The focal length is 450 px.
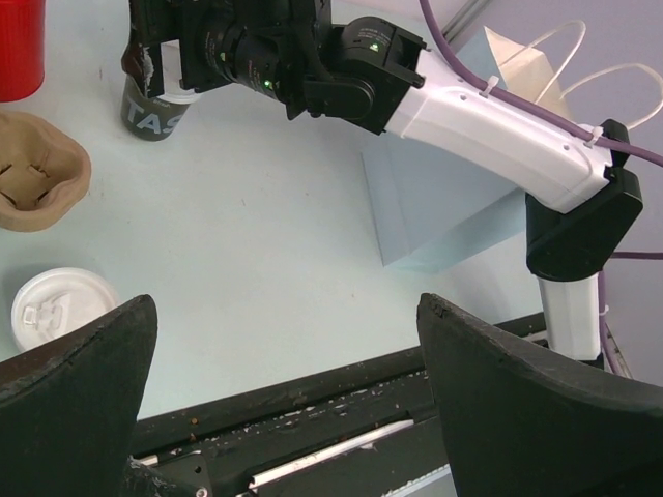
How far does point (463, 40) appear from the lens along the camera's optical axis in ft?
3.641

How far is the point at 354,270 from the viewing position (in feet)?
2.106

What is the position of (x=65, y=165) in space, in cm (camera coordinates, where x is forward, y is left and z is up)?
(42.6, 26.9, 8.5)

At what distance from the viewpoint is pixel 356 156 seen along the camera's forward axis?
743mm

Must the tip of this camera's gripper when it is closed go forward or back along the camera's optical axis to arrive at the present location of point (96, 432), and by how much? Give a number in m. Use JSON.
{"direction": "back", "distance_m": 0.051}

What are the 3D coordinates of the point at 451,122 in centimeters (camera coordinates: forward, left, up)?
(36.0, -9.3, 9.9)

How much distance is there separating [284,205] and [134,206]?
20.4cm

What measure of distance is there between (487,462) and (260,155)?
0.582 meters

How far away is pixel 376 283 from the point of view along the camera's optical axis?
2.146 feet

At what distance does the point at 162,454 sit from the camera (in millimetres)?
420

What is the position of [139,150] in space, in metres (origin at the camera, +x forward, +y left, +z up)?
(0.536, 0.241, 0.123)

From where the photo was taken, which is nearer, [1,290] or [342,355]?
[1,290]

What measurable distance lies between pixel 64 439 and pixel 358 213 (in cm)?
62.2

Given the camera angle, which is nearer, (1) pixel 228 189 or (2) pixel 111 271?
(2) pixel 111 271

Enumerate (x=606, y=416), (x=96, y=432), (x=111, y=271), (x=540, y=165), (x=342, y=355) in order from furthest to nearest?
1. (x=342, y=355)
2. (x=111, y=271)
3. (x=540, y=165)
4. (x=96, y=432)
5. (x=606, y=416)

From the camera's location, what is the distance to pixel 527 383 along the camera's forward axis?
8.4cm

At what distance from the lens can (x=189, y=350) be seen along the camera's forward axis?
1.551ft

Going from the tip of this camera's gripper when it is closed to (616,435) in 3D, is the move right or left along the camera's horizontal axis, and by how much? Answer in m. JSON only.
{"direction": "right", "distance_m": 0.053}

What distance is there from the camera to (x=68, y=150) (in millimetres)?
419

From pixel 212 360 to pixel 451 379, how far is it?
0.406 metres

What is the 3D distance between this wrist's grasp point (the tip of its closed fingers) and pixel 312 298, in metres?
0.439

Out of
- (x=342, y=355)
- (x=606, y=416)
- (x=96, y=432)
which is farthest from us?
(x=342, y=355)

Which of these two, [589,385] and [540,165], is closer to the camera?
[589,385]

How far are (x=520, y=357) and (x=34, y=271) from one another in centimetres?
47.0

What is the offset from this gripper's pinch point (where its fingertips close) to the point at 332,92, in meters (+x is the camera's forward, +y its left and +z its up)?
(0.194, -0.015, 0.138)

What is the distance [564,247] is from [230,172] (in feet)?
1.323

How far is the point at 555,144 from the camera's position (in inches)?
14.42
